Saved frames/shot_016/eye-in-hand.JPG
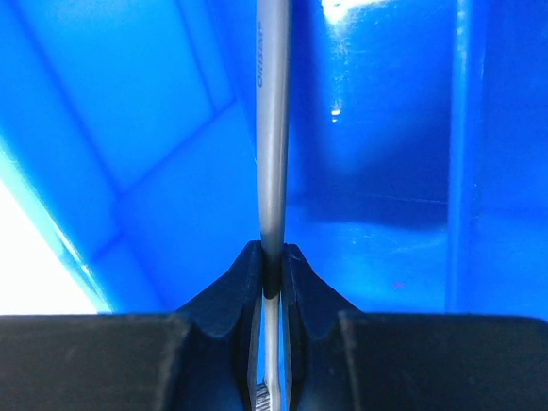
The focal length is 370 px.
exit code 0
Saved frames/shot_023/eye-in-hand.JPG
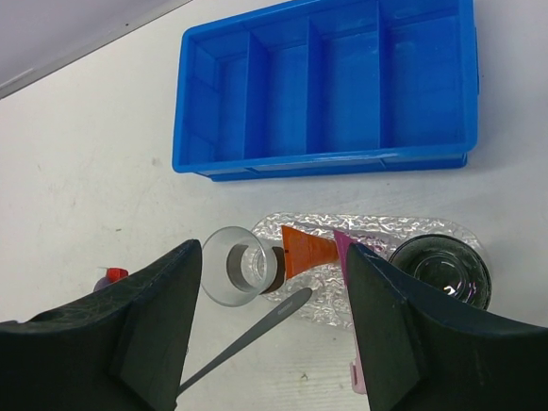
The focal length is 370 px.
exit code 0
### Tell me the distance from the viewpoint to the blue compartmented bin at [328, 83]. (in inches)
I'd estimate 19 inches.

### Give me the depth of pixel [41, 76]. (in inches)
Roughly 30 inches.

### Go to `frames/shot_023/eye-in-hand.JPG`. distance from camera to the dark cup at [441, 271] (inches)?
The dark cup at [441, 271] sits about 15 inches away.

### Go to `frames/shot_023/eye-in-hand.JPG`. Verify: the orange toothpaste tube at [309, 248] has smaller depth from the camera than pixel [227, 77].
yes

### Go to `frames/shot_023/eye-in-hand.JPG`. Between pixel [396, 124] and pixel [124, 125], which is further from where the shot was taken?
Probably pixel [124, 125].

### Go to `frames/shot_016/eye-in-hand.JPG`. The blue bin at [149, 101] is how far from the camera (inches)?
That's 4 inches.

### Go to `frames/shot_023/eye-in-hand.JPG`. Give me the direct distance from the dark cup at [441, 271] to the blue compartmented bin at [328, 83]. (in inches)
Somewhere around 11 inches.

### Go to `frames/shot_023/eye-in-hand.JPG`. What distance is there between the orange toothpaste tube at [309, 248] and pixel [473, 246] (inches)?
About 7 inches.

